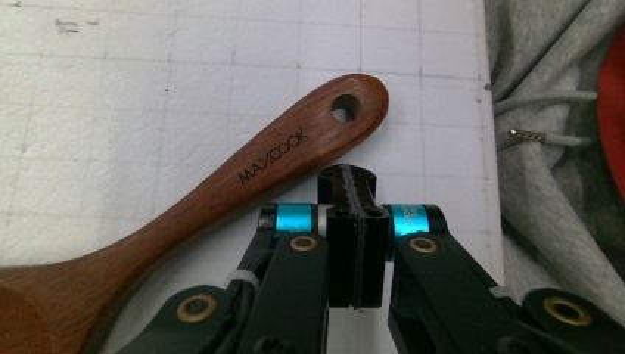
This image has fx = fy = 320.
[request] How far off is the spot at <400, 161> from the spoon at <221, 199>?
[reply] 2.5 inches
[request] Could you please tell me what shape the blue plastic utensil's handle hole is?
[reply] It's round, but the utensil is brown wood.
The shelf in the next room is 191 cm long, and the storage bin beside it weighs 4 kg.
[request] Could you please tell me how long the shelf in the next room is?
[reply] The shelf in the next room is 191 cm long.
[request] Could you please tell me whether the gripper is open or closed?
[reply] It appears closed.
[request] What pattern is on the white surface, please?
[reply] A grid of thin lines.
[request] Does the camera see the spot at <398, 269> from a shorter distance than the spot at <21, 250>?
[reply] Yes
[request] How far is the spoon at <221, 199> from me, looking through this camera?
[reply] 4.0 inches
